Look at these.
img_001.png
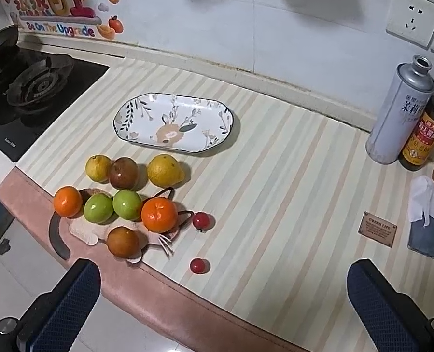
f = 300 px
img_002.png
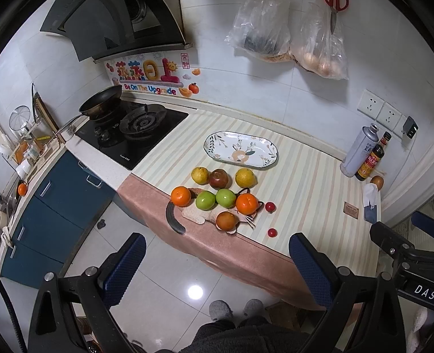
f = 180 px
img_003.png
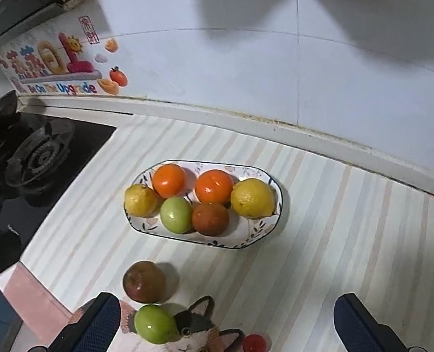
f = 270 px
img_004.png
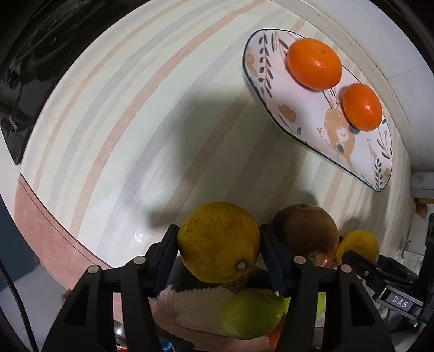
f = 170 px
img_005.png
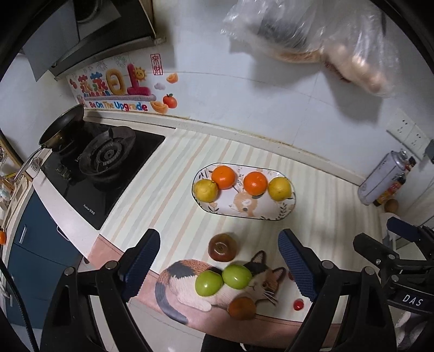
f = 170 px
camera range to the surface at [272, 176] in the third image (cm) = 49.5
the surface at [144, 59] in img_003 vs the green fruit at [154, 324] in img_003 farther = surface at [144, 59] in img_003
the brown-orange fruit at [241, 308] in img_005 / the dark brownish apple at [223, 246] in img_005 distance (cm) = 13.5
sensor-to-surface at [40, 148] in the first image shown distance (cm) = 67.5
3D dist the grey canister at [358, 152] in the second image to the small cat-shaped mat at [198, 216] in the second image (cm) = 61.3
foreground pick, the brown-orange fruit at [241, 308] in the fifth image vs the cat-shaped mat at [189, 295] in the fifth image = brown-orange fruit
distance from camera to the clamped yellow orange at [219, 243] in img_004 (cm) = 8.7
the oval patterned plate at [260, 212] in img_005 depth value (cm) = 40.9
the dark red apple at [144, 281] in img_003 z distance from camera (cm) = 35.2
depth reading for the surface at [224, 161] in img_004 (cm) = 14.7
